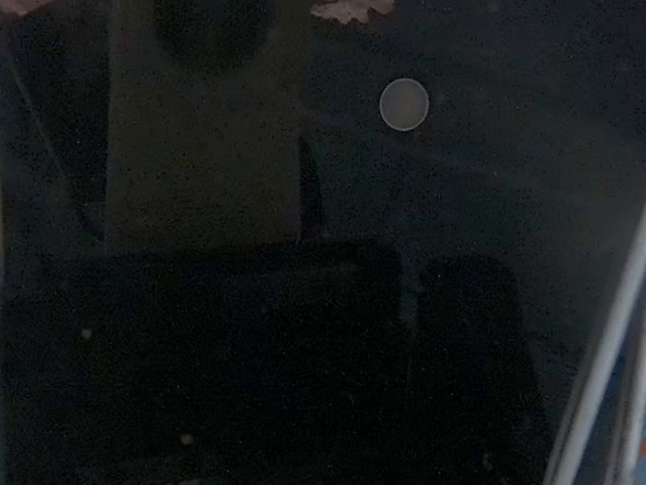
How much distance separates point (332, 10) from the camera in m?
0.07

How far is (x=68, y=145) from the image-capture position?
2.78 inches

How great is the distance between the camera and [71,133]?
0.07 meters

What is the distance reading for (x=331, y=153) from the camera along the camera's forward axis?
3.00 inches

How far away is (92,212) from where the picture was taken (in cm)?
7.2
